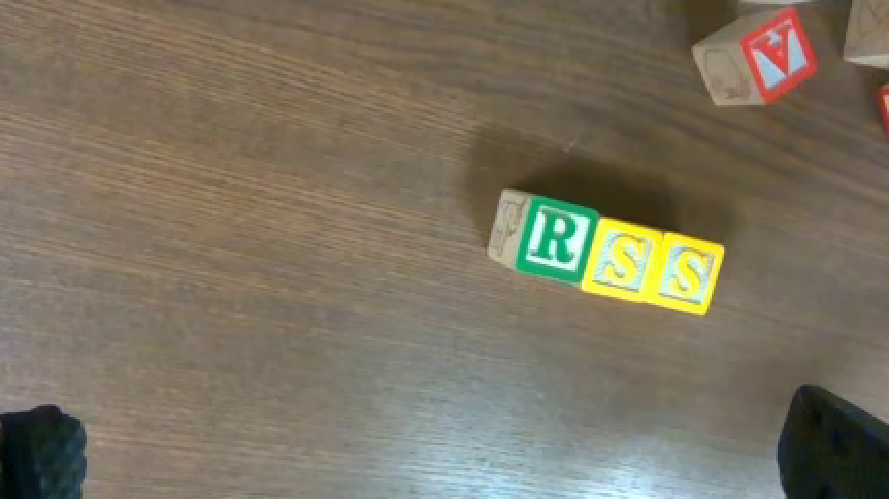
forward reach from the gripper tips to the wooden cube at x=755, y=60: 20 cm.
the wooden cube at x=755, y=60 L-R distance from jaws: Right 14 cm.
